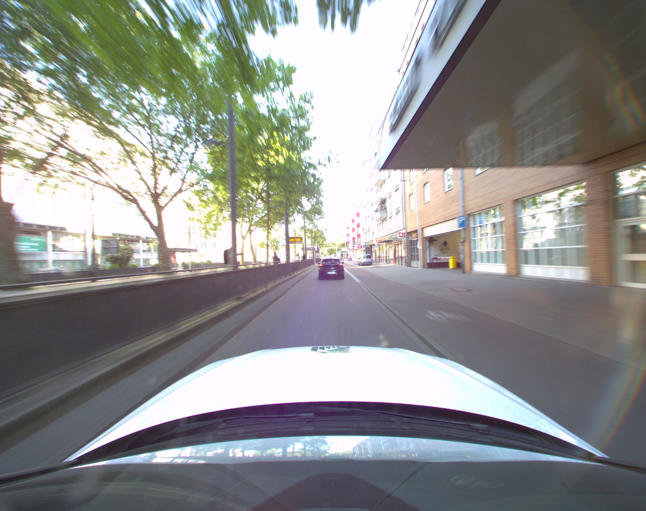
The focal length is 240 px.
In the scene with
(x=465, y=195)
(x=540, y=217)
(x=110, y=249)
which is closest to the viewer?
(x=540, y=217)

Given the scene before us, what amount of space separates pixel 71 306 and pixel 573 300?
10189 mm

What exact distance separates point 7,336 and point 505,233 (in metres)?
16.0

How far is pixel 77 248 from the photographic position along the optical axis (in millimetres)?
40138

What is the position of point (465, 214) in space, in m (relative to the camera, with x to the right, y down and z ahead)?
(9.18, -2.58, 16.03)

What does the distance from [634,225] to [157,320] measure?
42.3 feet

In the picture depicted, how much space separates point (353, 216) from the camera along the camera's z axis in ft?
244

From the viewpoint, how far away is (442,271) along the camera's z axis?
20360 millimetres

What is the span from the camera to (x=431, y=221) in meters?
21.2

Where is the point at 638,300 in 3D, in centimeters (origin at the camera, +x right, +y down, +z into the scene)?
(790, 116, 614)

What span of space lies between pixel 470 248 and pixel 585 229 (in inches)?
280

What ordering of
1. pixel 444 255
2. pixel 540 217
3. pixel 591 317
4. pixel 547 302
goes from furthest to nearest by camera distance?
pixel 444 255
pixel 540 217
pixel 547 302
pixel 591 317

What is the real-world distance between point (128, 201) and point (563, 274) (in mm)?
62926

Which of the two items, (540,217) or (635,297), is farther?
(540,217)

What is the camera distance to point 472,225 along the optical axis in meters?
15.8

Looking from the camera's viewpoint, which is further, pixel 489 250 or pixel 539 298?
pixel 489 250

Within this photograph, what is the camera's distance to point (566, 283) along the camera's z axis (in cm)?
936

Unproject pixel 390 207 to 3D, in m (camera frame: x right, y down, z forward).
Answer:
(9.03, -6.58, 34.83)

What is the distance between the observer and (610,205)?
26.5 feet

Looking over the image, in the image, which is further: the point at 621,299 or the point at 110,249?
the point at 110,249

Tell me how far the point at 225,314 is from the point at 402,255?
27.3m

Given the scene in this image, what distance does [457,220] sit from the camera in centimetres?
1597

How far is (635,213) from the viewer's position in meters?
7.46
